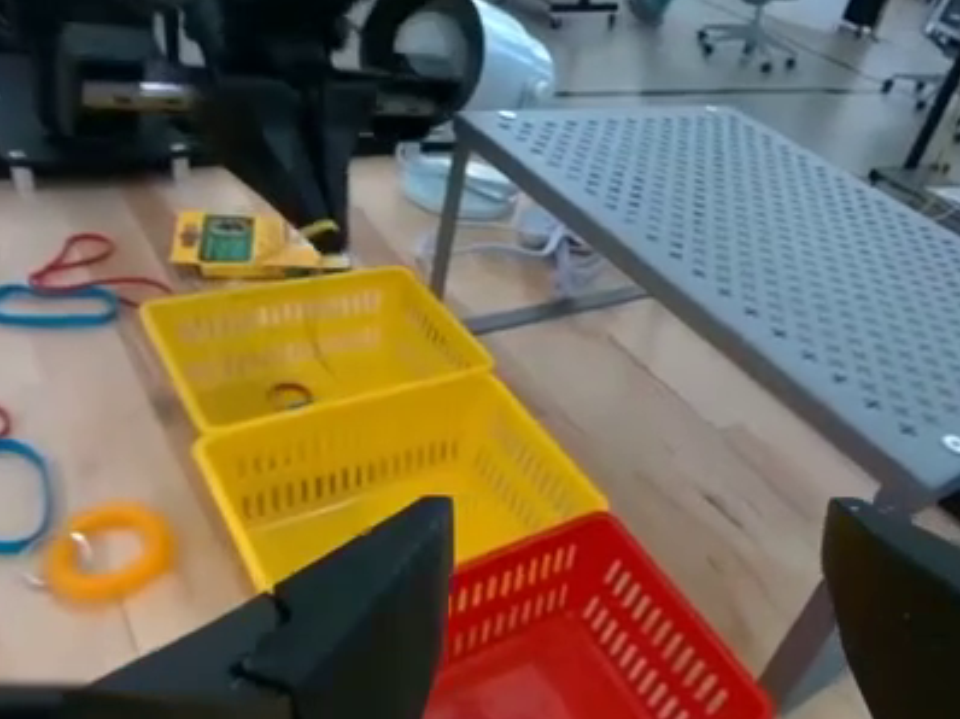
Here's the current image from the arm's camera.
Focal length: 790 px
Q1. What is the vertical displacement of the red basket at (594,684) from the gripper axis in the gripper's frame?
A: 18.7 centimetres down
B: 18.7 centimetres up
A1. A

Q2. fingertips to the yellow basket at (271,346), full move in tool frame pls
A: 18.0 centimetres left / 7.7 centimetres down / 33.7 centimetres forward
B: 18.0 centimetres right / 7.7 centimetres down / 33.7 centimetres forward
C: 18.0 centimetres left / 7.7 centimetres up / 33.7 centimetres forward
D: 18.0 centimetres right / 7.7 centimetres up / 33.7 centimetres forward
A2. A

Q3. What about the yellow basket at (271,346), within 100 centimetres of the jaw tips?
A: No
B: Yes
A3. B

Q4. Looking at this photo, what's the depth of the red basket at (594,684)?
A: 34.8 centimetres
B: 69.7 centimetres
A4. A

